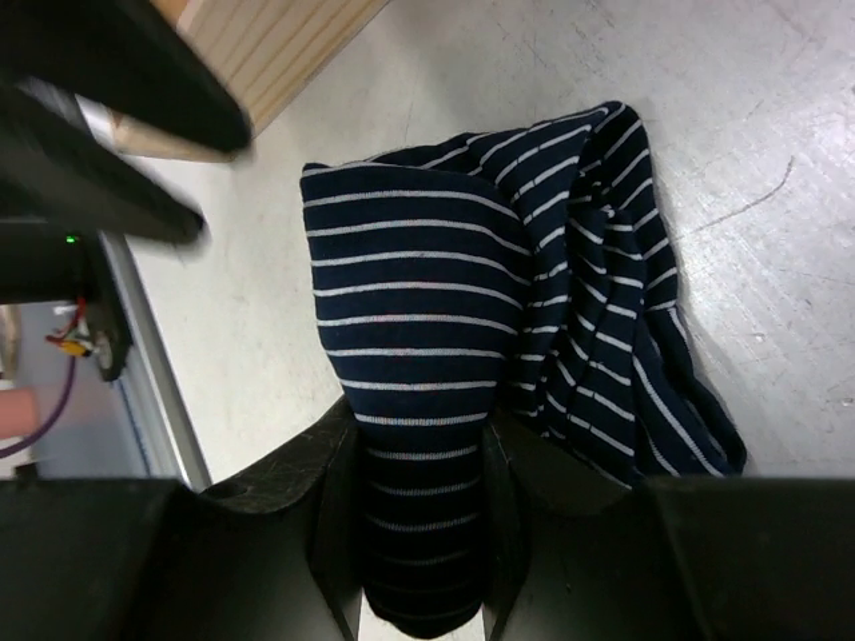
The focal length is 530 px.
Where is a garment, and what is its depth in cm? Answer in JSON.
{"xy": [485, 263], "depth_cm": 10.8}
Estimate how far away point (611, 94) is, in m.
0.120
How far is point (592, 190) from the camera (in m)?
0.118
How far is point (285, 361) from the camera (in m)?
0.230
